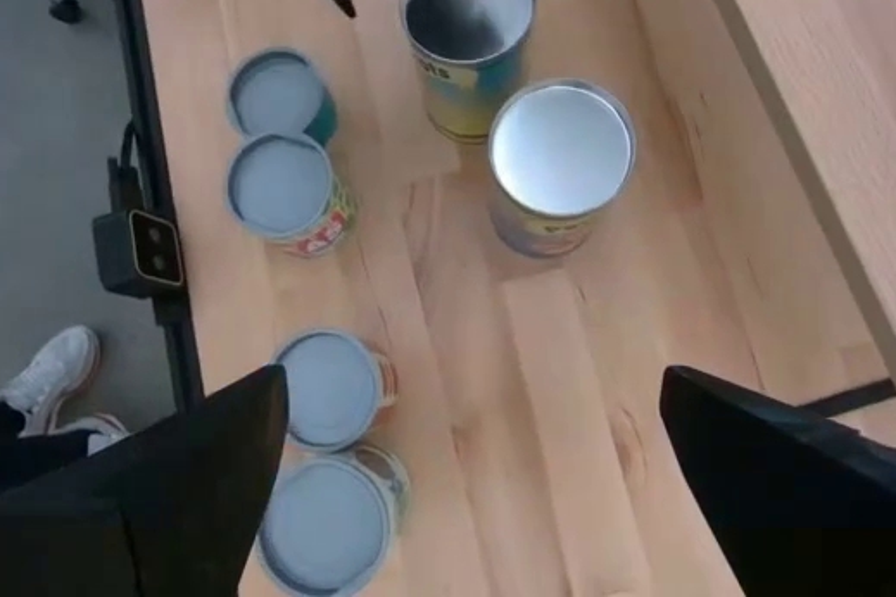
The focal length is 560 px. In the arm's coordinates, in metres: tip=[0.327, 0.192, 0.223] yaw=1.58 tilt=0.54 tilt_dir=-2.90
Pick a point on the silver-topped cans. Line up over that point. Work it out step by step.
Silver-topped cans: pixel (561, 149)
Going straight down, the gripper lands at: (501, 385)
Error right in the image ≈ 0.032 m
Error up in the image ≈ 0.109 m
Image right, in the arm's axes = (cos(yaw), sin(yaw)) = (cos(1.58), sin(1.58)) = (-0.009, 1.000)
Image up, in the arm's axes = (-sin(yaw), cos(yaw)) = (-1.000, -0.009)
Move = error right * image right + error up * image up = 0.032 * (-0.009, 1.000) + 0.109 * (-1.000, -0.009) = (-0.109, 0.031) m
New position = tip + move = (0.327, 0.192) + (-0.109, 0.031) = (0.218, 0.223) m
Distance to move = sqrt((-0.109)^2 + 0.031^2) = 0.113 m
Already lined up (within 0.02 m)? 0.113 >= 0.02, so no
